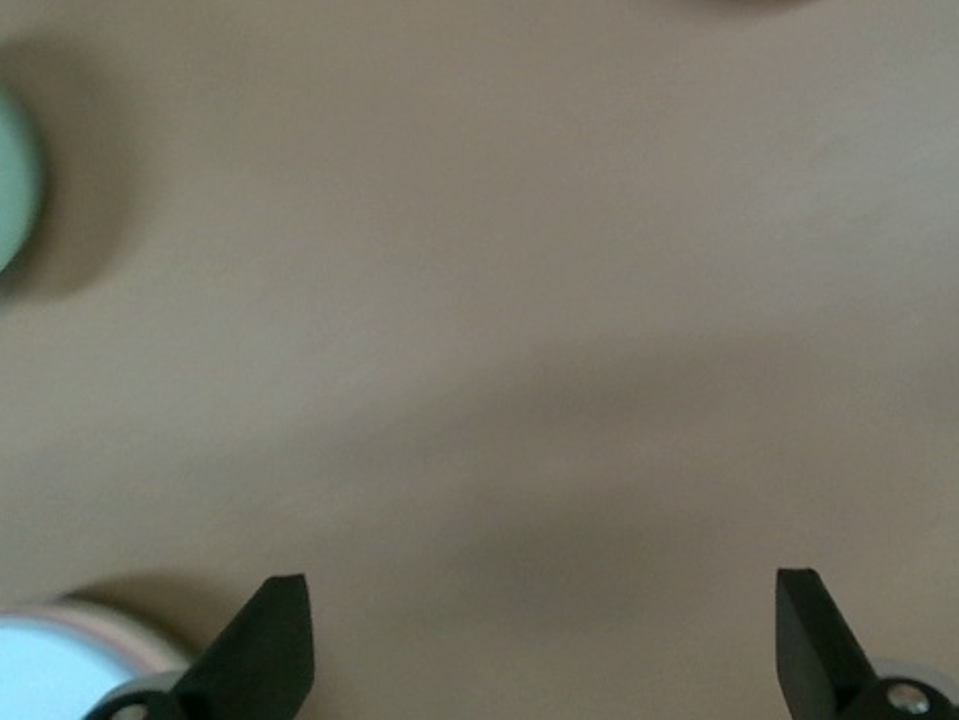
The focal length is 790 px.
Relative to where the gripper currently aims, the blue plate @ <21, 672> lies twenty-five centimetres to the left and thirteen centimetres down.
